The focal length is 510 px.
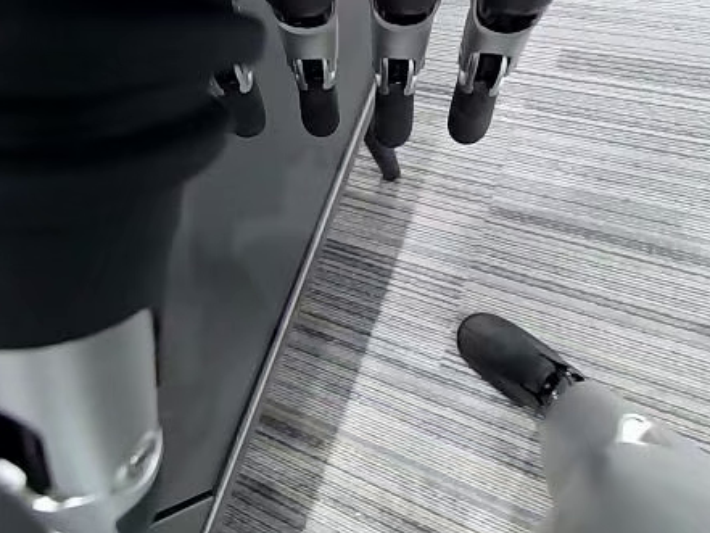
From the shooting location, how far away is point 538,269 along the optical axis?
1.794 ft

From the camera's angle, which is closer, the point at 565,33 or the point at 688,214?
the point at 688,214

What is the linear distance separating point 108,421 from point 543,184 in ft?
1.844

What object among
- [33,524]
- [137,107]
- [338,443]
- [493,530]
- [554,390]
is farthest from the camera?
[338,443]

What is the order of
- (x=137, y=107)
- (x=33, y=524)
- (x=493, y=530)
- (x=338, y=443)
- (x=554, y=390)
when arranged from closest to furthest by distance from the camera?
(x=137, y=107)
(x=33, y=524)
(x=554, y=390)
(x=493, y=530)
(x=338, y=443)

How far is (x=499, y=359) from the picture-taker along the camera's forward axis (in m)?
0.505

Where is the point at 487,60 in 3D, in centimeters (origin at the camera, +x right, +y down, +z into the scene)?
(3.4, -5.3, 12.9)

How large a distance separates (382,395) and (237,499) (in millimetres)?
205

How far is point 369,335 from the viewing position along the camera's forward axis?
1.929ft

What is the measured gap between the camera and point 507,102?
0.606 m

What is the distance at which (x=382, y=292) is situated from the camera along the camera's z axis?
1.955 feet

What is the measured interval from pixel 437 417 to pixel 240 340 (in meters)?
0.295

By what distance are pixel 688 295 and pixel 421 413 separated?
28.8 cm

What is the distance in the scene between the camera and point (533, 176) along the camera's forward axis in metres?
0.574

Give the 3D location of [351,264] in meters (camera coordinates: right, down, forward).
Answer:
(-0.004, -0.002, 0.615)

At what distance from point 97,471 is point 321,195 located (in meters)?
0.305

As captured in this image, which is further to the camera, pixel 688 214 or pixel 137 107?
pixel 688 214

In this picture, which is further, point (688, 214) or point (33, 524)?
point (688, 214)

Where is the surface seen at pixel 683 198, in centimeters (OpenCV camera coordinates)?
(33.5, -6.9, 52.1)

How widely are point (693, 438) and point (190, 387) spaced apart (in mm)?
447

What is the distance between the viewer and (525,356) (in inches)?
19.45

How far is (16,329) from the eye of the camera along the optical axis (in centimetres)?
6.4

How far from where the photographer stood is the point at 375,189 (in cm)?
62.9
